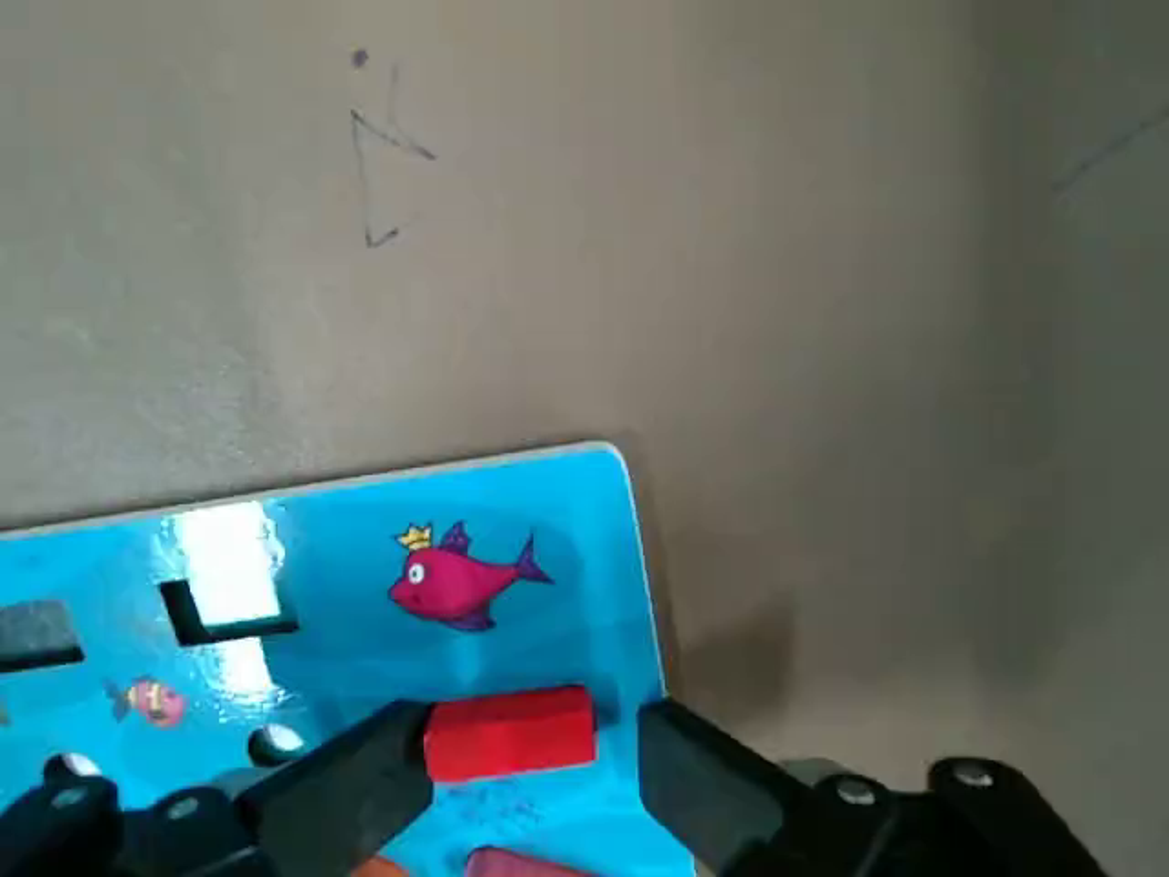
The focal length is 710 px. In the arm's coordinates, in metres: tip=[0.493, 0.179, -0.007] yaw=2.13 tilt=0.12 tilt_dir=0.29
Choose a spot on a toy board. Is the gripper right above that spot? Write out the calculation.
Toy board: at (532, 640)
Spot straight below the gripper: (548, 689)
Gap right in the image ≈ -0.001 m
Gap up in the image ≈ 0.019 m
Image right, in the arm's axes = (cos(yaw), sin(yaw)) = (cos(2.13), sin(2.13)) = (-0.531, 0.848)
Image up, in the arm's axes = (-sin(yaw), cos(yaw)) = (-0.848, -0.531)
Move = gap right × image right + gap up × image up = -0.001 × (-0.531, 0.848) + 0.019 × (-0.848, -0.531) = (-0.016, -0.011) m
New position = tip + move = (0.493, 0.179) + (-0.016, -0.011) = (0.477, 0.168) m
Length of the move = √((-0.016)² + (-0.011)²) = 0.019 m
Lined up (within 0.02 m)? 0.019 < 0.02, so yes
